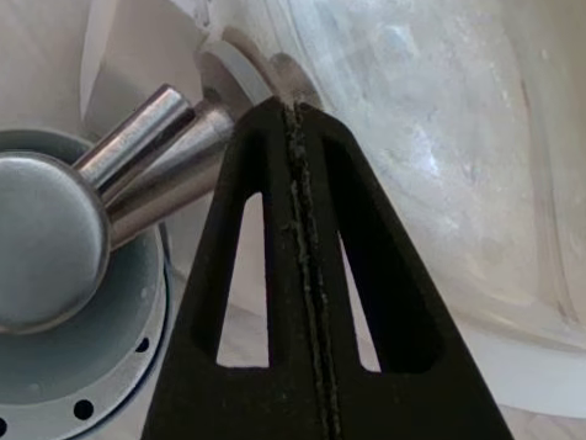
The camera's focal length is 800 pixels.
Looking through the camera, point 575,402 is about 166 mm away.
Looking through the camera, point 26,435 is about 315 mm away.
From the viewpoint of this photo, point 56,269 is 109 mm away.
Weighing point 166,192 against point 504,343 for camera distance, the nearer is point 166,192.
The z-distance from the camera to point 171,62 is 162 mm.
